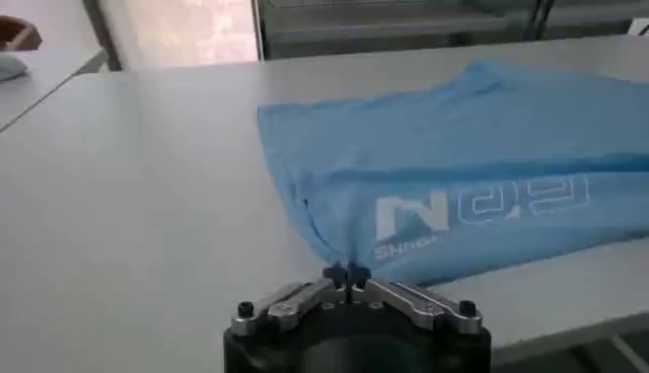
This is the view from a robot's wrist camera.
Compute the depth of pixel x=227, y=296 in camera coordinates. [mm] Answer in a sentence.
Its depth is about 220 mm.

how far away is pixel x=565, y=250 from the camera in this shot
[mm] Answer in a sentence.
The depth is 247 mm.

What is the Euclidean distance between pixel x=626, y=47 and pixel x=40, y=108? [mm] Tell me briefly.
1062 mm or so.

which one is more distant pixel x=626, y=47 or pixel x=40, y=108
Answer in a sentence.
That's pixel x=626, y=47.

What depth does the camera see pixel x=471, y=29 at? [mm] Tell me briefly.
1233 mm.

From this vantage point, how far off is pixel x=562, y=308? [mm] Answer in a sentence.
I'd say 209 mm.

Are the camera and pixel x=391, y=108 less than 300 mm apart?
No

